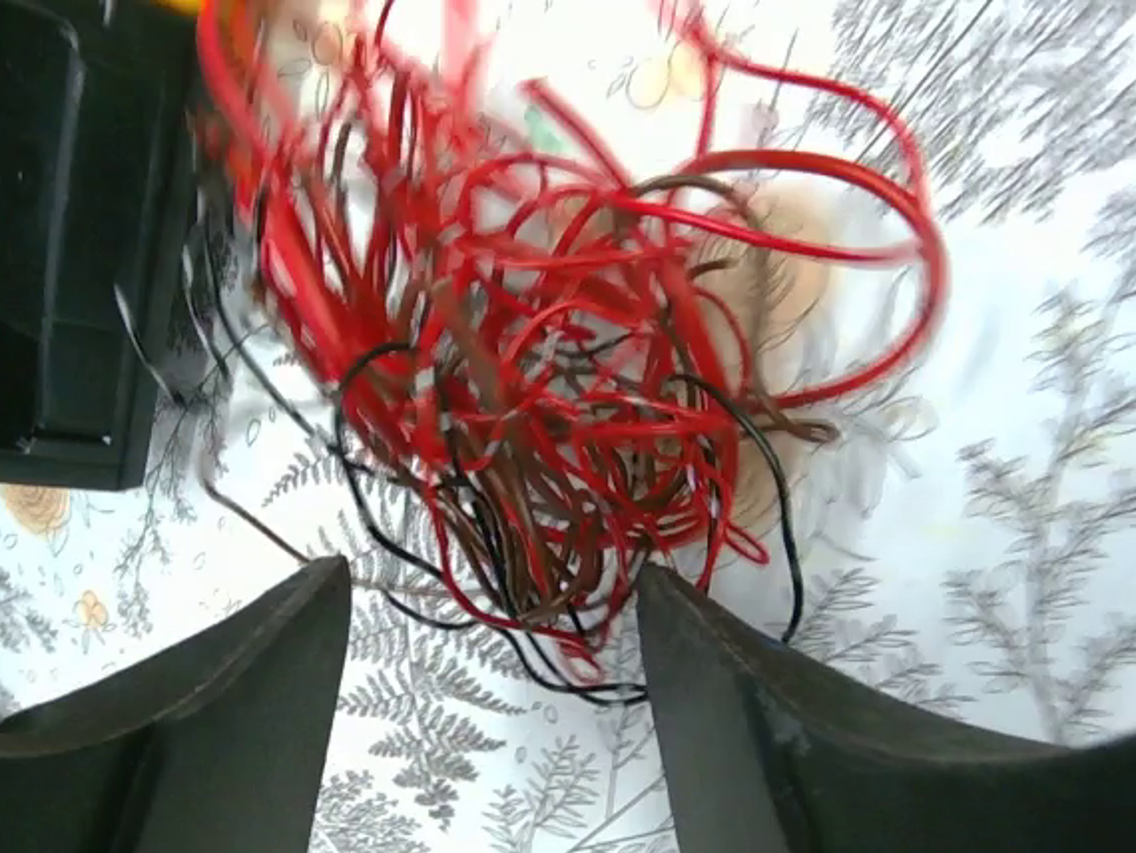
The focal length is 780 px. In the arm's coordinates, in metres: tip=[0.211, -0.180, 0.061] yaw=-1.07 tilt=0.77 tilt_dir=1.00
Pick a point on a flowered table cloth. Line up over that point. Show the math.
Flowered table cloth: pixel (979, 509)
Spot straight below the gripper: (520, 560)
Gap right in the picture ~ 0.084 m
Gap up in the picture ~ 0.013 m
Picture right, in the arm's axes = (cos(yaw), sin(yaw)) = (cos(-1.07), sin(-1.07)) = (0.480, -0.877)
Picture up, in the arm's axes = (-sin(yaw), cos(yaw)) = (0.877, 0.480)
Move = gap right * picture right + gap up * picture up = 0.084 * (0.480, -0.877) + 0.013 * (0.877, 0.480) = (0.052, -0.067) m
Target = tip + move = (0.211, -0.180) + (0.052, -0.067) = (0.263, -0.247) m
Length of the move = sqrt(0.052**2 + (-0.067)**2) = 0.085 m
Already lined up (within 0.02 m)? 0.085 >= 0.02, so no
